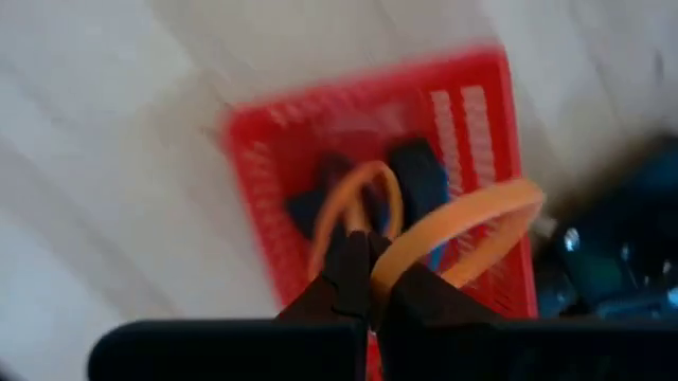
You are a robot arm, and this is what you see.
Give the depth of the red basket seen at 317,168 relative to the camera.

18.2 centimeters

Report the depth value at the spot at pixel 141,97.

16.6 centimeters

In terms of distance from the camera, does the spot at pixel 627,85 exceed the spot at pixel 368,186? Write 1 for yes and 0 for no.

1

